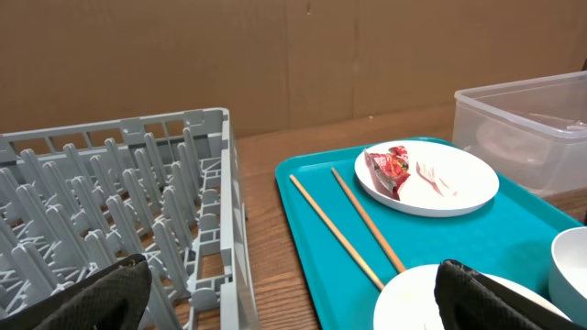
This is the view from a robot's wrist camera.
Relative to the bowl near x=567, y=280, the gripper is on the left.
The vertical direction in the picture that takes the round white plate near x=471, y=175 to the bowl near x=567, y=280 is down.
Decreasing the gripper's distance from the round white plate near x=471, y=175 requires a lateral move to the right.
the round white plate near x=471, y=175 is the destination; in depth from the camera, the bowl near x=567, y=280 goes farther
